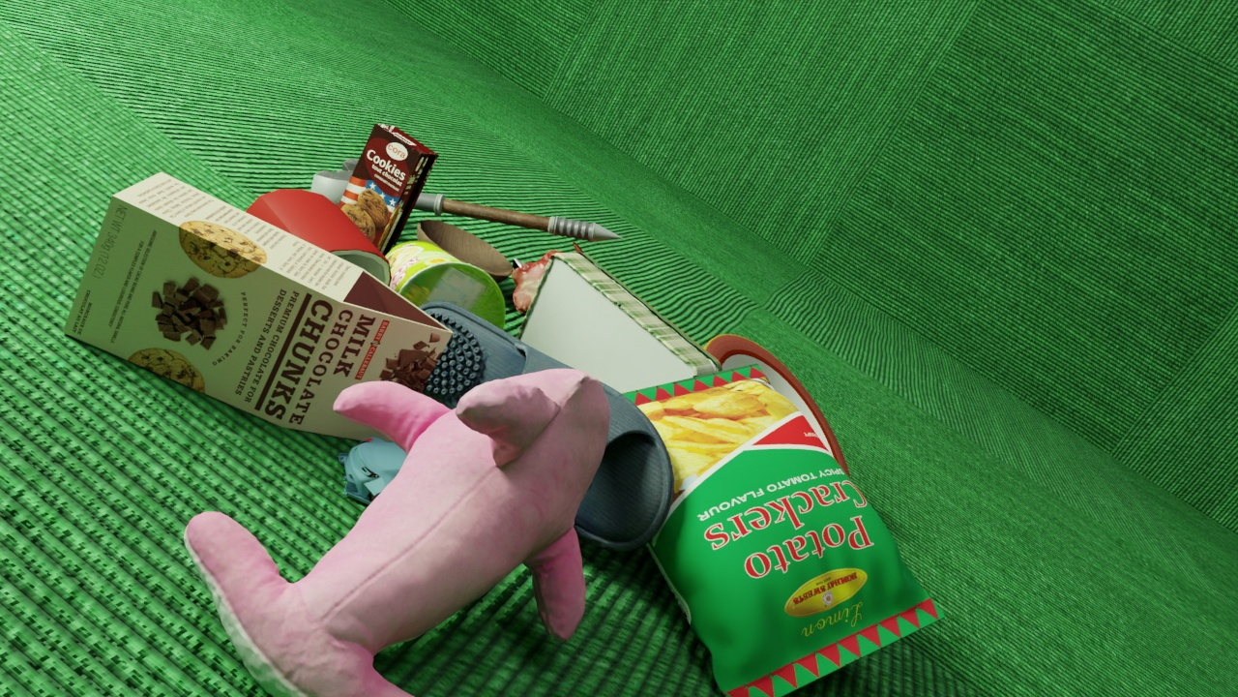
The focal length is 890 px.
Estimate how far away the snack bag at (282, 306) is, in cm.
57.1
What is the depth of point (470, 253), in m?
0.97
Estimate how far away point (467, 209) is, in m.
0.94
